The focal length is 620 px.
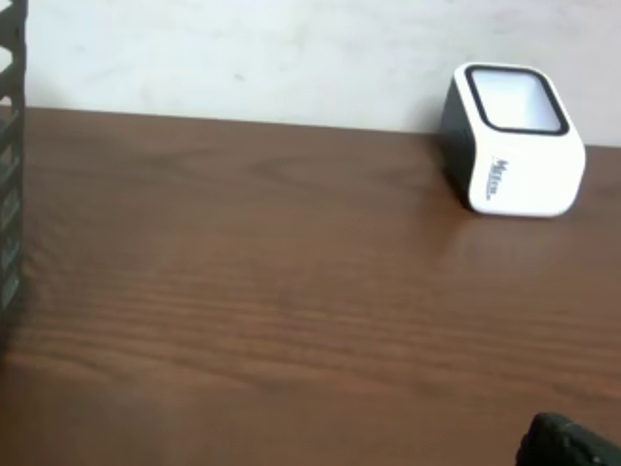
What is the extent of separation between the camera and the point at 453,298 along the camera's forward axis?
0.42 metres

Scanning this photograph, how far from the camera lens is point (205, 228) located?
0.44 meters

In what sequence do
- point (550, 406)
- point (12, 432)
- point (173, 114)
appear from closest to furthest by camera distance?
point (12, 432), point (550, 406), point (173, 114)

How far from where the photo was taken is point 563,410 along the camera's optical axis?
34.7cm

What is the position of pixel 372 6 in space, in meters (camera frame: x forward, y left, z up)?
(0.568, -0.054, 0.205)

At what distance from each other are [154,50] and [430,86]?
0.27 meters

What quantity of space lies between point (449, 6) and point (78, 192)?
0.37m

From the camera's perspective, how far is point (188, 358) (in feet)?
1.08

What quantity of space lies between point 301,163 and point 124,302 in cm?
23.8

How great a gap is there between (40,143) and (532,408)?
16.83 inches

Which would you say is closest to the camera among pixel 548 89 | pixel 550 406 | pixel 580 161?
pixel 550 406

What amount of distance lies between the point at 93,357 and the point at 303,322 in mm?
124

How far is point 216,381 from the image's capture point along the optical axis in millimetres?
321

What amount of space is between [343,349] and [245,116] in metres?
0.32

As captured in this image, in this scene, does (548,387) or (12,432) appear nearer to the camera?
(12,432)

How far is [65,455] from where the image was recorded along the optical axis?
26.7cm

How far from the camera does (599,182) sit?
59.5 cm

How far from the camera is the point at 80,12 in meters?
0.54

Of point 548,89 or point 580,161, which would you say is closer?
point 580,161

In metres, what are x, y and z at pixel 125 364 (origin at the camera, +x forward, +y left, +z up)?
(0.318, 0.099, -0.070)

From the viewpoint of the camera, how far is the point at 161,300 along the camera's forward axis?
0.37 m

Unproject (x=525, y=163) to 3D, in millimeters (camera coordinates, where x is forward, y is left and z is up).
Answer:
(493, -160, 53)

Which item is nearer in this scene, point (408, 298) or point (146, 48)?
point (408, 298)
